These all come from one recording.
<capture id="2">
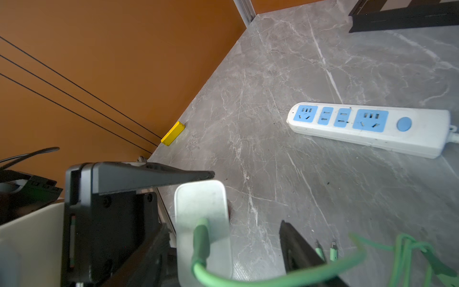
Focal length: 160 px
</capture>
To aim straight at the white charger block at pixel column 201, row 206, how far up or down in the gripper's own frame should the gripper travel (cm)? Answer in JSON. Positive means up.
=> {"up_cm": 1.3}
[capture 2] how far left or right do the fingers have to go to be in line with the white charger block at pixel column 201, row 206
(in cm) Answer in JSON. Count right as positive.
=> {"right_cm": -1.4}
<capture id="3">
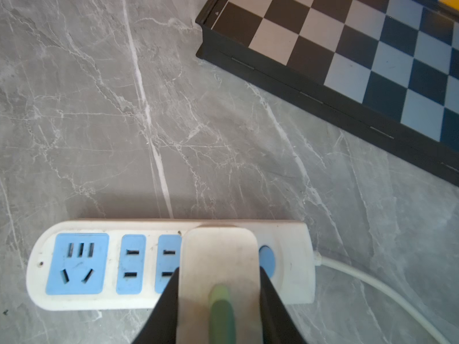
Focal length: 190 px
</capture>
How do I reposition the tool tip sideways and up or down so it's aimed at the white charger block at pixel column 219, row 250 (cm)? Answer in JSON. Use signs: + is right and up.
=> {"right_cm": -0.1, "up_cm": 2.8}
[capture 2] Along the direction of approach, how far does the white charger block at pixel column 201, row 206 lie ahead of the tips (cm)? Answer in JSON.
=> {"answer_cm": 0.6}
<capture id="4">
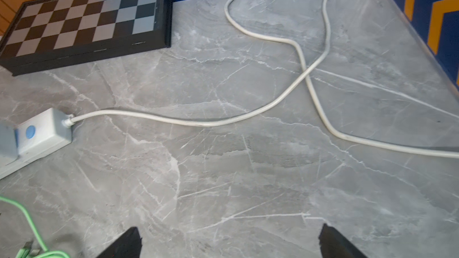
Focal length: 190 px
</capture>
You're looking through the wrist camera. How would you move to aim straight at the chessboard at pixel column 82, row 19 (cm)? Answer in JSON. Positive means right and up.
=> {"right_cm": -27.7, "up_cm": 10.0}
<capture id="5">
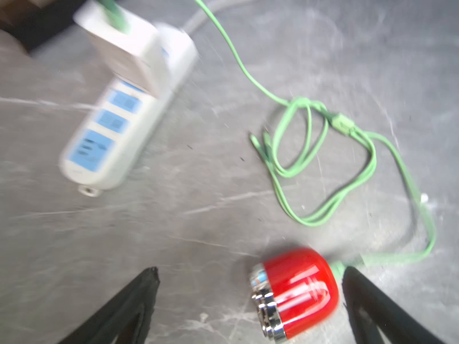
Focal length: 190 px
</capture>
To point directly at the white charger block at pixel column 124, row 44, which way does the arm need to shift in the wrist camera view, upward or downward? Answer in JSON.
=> {"answer": "up"}
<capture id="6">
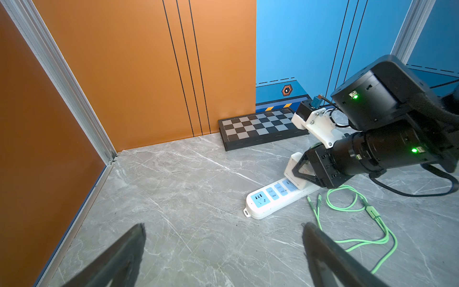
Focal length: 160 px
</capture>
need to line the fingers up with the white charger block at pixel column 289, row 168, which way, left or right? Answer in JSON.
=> {"answer": "right"}
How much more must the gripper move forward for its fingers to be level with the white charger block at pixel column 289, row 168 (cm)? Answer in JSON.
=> {"answer_cm": 24.2}
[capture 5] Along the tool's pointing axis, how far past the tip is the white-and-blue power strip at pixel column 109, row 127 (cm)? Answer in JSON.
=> {"answer_cm": 13.2}
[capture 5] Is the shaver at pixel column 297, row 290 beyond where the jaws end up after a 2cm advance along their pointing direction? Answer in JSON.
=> {"answer": true}
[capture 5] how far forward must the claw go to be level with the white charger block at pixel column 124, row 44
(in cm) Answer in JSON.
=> {"answer_cm": 12.0}
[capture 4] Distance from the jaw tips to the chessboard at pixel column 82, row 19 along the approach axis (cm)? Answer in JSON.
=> {"answer_cm": 33.5}
